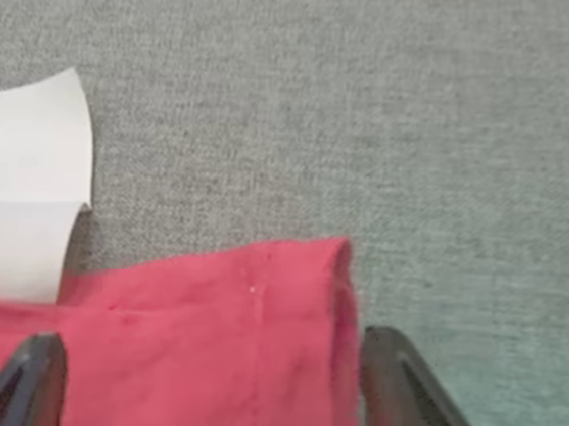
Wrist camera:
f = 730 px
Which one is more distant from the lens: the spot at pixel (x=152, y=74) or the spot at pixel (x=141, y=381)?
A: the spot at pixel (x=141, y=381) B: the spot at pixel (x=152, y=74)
B: the spot at pixel (x=152, y=74)
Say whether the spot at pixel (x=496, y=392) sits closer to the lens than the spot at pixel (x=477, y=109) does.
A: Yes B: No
A: Yes
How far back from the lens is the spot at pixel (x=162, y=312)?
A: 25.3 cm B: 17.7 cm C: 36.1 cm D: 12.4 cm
D: 12.4 cm
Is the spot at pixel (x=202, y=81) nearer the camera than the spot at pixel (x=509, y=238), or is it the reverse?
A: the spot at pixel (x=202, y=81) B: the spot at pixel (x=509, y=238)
B: the spot at pixel (x=509, y=238)
